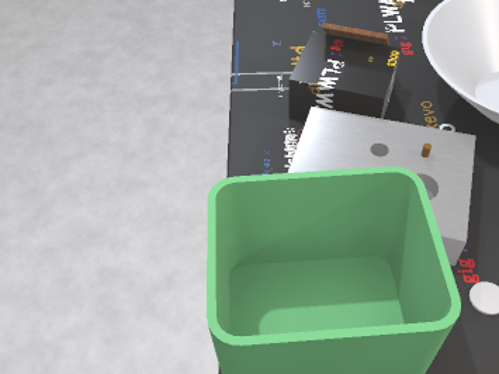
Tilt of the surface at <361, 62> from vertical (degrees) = 90
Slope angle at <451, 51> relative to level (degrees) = 44
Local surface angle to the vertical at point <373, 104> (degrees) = 1
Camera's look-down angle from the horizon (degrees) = 49
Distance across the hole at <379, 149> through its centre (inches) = 0.5
